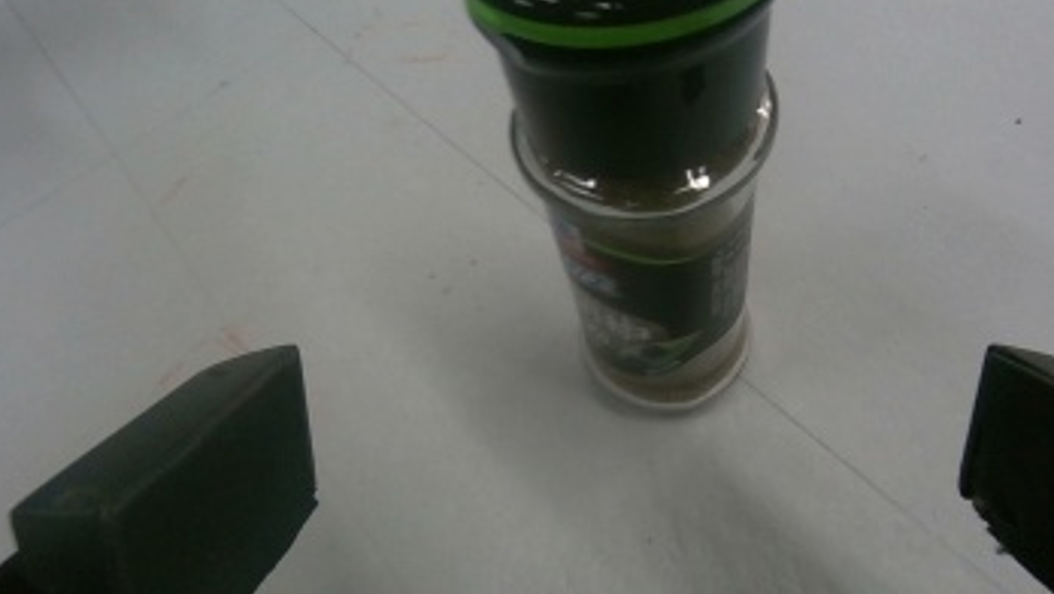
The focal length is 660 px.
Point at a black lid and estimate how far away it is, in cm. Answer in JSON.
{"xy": [564, 4], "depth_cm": 7.1}
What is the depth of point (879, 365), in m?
0.159
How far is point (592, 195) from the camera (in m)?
0.097
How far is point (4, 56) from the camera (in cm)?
30.1
